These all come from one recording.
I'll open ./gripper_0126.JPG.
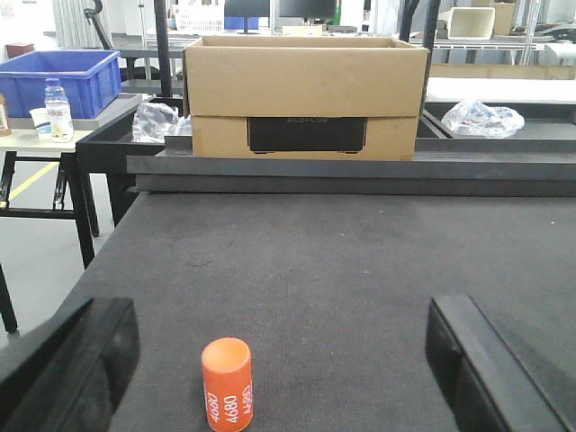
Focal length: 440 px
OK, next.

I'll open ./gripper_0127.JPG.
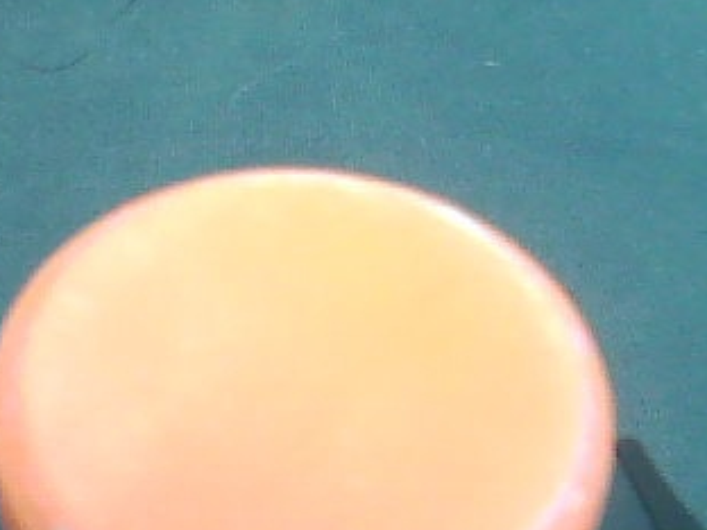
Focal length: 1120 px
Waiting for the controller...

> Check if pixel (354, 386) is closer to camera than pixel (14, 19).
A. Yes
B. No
A
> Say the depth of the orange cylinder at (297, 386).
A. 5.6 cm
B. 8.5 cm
B
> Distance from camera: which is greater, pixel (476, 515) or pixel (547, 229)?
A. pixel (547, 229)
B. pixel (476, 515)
A
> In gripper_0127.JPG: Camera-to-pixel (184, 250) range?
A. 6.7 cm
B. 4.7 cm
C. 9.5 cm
C
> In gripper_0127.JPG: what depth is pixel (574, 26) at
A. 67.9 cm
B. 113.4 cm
A
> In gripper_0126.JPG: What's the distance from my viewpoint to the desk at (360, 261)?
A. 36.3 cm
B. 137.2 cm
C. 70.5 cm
C
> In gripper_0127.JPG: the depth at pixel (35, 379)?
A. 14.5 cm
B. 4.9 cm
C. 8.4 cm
C
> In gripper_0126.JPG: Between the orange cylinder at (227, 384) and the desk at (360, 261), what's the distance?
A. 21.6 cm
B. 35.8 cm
B
